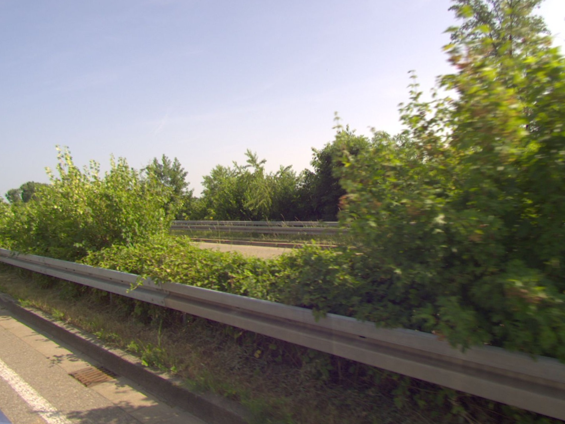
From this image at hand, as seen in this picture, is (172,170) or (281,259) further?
(172,170)

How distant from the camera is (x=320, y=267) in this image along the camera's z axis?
468 inches

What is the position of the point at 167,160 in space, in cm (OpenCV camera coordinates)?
(-1028, -450, 3622)

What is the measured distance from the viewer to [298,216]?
74.8 ft

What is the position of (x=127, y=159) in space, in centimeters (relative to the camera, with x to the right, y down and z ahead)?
(-256, -84, 673)

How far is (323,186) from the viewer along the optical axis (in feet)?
64.5

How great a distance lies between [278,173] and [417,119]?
23.2 m

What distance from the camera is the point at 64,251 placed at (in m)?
6.62

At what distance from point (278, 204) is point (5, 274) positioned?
15007 mm

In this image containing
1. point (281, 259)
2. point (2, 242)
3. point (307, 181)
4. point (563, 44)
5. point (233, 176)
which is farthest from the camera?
point (233, 176)

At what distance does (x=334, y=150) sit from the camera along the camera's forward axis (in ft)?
68.3

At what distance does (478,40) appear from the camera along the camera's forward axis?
6.02 feet

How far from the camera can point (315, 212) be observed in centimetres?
2290

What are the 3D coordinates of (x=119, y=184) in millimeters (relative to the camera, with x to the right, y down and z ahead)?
(-2769, -450, 6914)

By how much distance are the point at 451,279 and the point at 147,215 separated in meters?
6.86

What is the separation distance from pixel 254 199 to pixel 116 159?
57.5 feet

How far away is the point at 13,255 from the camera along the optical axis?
8.34 metres

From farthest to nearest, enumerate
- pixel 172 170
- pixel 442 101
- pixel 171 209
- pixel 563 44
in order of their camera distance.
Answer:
pixel 172 170 > pixel 171 209 > pixel 442 101 > pixel 563 44

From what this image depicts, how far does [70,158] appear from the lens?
20.9ft

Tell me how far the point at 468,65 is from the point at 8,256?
928cm

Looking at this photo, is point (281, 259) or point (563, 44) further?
point (281, 259)

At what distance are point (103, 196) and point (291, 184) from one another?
17.8m

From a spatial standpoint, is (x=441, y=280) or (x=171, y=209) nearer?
(x=171, y=209)
